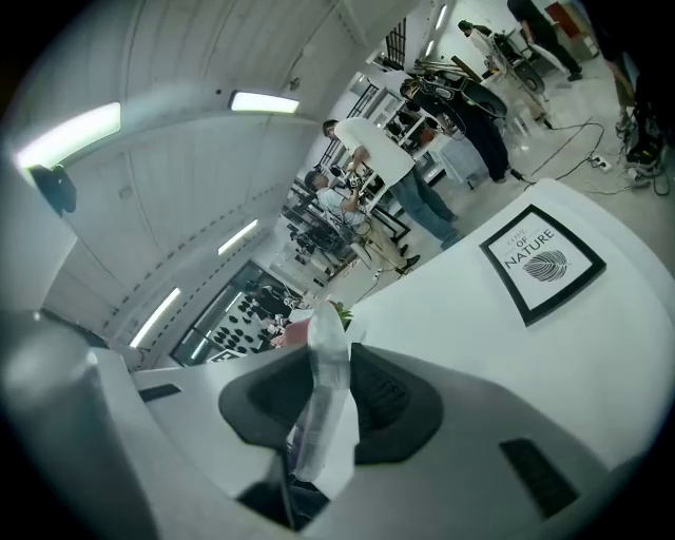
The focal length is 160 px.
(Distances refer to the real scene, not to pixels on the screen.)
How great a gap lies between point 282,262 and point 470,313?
5.14m

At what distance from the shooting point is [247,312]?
424.8cm

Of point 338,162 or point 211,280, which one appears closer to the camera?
point 338,162

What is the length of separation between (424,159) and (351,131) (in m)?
2.94

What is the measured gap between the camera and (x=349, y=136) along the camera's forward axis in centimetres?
116.7

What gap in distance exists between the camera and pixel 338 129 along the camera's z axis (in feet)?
3.87

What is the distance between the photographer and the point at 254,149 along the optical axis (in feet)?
7.29

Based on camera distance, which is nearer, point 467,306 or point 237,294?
point 467,306

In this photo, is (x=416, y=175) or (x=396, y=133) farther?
(x=396, y=133)

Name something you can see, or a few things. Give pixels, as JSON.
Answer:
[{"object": "calculator", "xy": [321, 407]}]

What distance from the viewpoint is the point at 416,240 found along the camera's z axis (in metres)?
2.15

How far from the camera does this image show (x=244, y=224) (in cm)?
377.1

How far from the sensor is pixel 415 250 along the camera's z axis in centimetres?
204.6

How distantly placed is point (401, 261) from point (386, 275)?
0.49m

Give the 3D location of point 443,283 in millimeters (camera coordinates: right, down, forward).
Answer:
(250, 34, 340)

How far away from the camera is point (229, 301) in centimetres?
412.0

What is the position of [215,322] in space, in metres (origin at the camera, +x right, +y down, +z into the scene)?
(-3.375, 1.471, 3.649)

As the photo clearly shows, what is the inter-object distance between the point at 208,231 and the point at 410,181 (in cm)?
347.2
